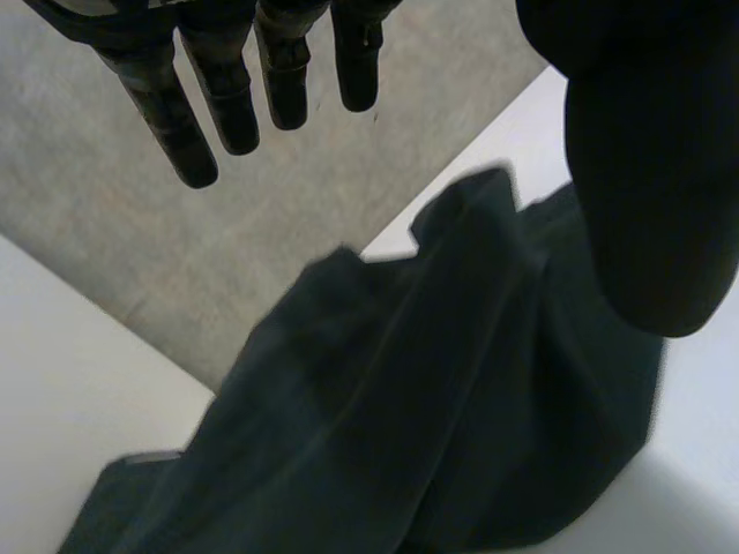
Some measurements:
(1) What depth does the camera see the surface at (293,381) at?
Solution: The camera sees the surface at (293,381) at a depth of 17.4 centimetres.
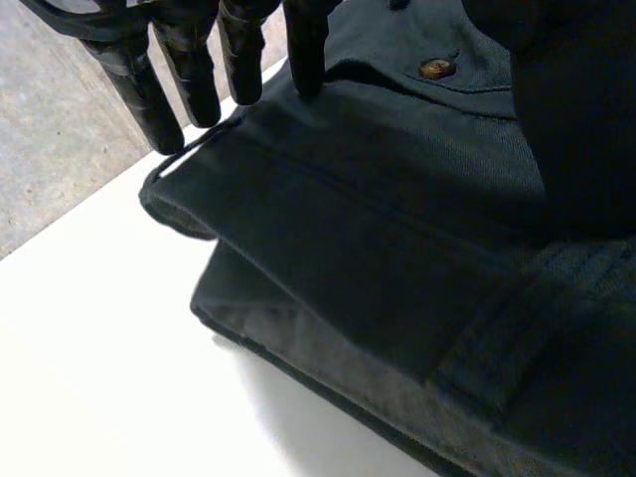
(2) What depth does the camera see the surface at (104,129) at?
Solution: The camera sees the surface at (104,129) at a depth of 55.1 centimetres.
